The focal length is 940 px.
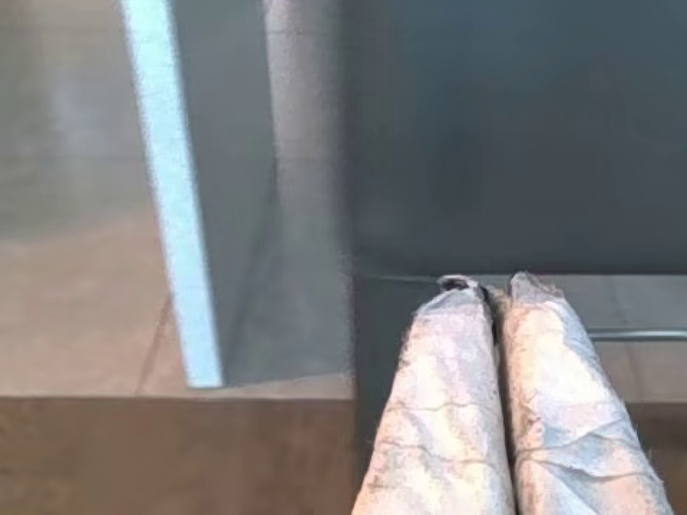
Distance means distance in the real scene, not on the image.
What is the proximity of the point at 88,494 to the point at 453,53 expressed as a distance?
0.801 m

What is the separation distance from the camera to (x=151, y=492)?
1004 mm

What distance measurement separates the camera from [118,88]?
74.08 inches

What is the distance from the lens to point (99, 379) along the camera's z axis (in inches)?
45.76

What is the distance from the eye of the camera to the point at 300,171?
62.84 inches

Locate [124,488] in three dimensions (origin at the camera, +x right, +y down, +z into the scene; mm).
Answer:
(-237, 253, 1010)

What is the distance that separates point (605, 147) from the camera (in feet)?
1.193

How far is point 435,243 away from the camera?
39.1 centimetres

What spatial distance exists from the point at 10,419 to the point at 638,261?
35.41 inches

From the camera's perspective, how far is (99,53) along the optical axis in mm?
2036

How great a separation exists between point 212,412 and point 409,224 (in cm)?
76.9

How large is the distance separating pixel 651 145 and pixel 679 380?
84.7 cm

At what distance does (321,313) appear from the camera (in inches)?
49.81

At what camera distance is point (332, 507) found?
38.35 inches

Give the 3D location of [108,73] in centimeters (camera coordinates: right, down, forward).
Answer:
(-46.4, -35.9, 195.0)

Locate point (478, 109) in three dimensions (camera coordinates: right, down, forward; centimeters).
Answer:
(5.2, -5.4, 35.6)

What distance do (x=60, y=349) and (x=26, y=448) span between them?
179mm

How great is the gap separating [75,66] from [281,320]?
975 mm
